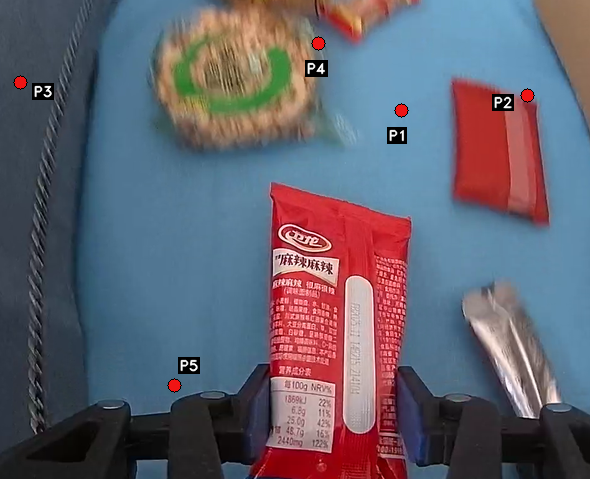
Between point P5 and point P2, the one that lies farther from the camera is point P2.
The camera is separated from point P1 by 24cm.
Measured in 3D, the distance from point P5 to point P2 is 25cm.
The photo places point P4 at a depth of 25cm.
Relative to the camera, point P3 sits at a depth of 16cm.
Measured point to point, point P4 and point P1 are 6cm apart.
